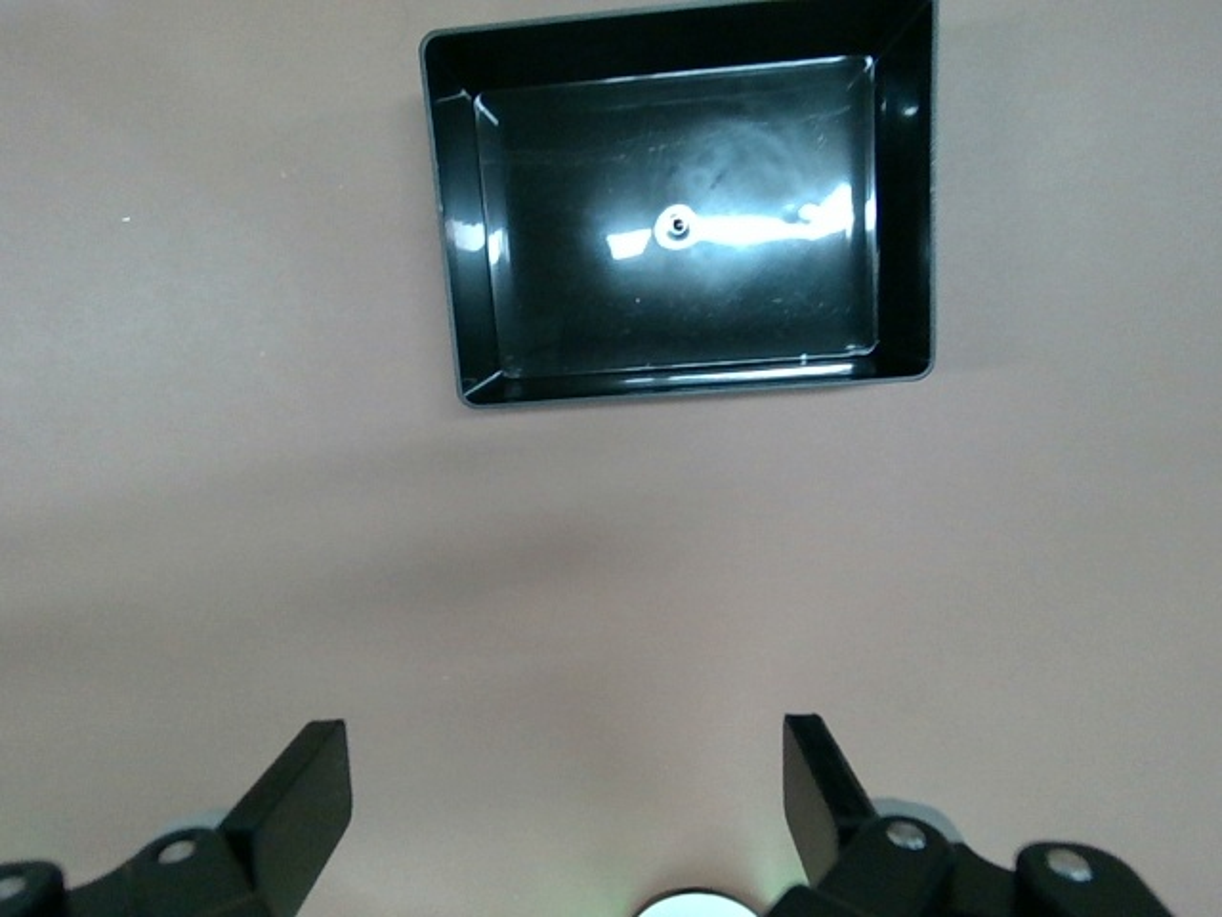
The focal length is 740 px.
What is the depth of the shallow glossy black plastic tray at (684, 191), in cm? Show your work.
Real size ≈ 33.9 cm
Opposite edges: (441, 214), (931, 184)
Apparent size = √((931 - 441)² + (214 - 184)²) = 491 px
Depth = focal length × real size / apparent size = 740 × 33.9 / 491 = 51.1 cm
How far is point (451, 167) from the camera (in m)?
0.533
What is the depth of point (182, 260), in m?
0.601
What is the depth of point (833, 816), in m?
0.113
